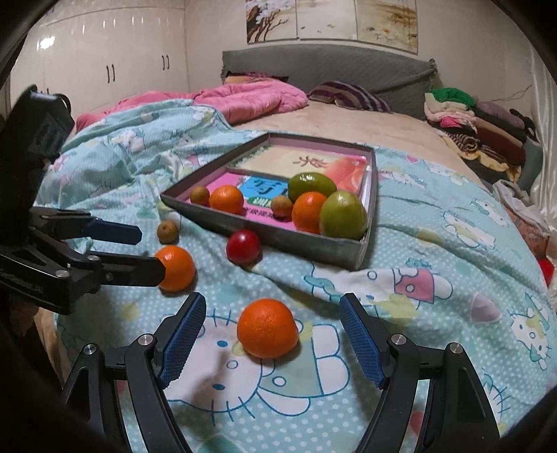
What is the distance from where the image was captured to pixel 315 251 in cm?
17.1

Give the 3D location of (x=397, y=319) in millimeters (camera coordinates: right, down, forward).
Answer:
(80, 53, 117)

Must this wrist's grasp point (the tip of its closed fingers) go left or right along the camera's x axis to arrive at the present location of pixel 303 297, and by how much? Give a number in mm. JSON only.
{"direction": "right", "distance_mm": 20}

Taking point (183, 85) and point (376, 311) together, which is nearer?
point (376, 311)

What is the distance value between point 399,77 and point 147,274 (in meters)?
2.147

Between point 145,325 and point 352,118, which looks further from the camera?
point 352,118

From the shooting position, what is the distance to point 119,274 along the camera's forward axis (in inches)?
3.77

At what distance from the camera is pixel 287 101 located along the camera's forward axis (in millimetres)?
967

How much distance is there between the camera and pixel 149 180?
0.873 ft

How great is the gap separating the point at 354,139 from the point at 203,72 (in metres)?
2.652

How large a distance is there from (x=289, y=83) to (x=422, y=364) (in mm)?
2247

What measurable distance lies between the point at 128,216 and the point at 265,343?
8.99 inches

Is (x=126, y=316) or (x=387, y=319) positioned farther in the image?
(x=126, y=316)

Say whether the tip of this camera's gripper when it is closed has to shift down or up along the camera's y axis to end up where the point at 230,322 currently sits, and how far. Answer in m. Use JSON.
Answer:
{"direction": "down", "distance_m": 0.024}

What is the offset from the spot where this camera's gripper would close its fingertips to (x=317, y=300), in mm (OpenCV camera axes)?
(30, 8, 19)

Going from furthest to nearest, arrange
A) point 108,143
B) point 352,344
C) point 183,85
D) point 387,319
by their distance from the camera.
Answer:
1. point 183,85
2. point 108,143
3. point 387,319
4. point 352,344

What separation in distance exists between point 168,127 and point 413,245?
1.847 feet

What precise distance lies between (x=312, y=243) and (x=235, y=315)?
8.0cm

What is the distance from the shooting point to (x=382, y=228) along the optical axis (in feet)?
0.709

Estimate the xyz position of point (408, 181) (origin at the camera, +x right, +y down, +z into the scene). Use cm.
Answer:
(22.7, -9.6, 30.4)

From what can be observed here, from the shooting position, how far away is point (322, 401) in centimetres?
9.8

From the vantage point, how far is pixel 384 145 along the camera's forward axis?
1.620ft

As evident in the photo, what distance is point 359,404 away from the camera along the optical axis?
92 mm

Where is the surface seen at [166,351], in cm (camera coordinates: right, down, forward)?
(-4.1, 4.3, 6.7)

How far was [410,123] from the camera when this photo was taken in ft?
3.152

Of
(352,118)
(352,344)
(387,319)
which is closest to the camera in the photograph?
(352,344)

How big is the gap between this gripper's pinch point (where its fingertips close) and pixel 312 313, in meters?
0.037
